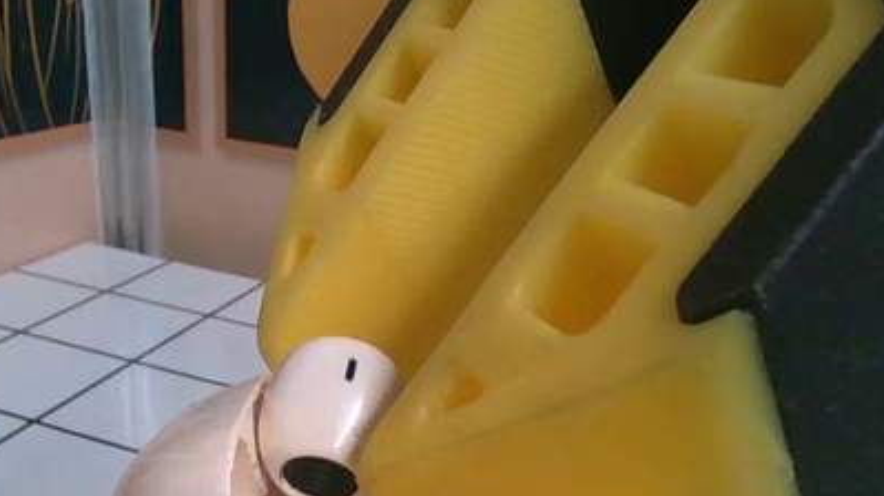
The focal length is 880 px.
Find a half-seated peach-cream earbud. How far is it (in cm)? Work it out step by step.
Location: (329, 395)
Edge pixels: (263, 399), (368, 435)
Size in pixels = sqrt((368 - 263)**2 + (435 - 399)**2) = 111 px
Physical size ~ 1.0 cm
Depth = focal length * physical size / size in pixels = 880 * 1.0 / 111 = 7.9 cm
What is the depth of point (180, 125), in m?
0.83
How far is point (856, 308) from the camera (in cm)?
6.3
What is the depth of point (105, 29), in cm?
79.3
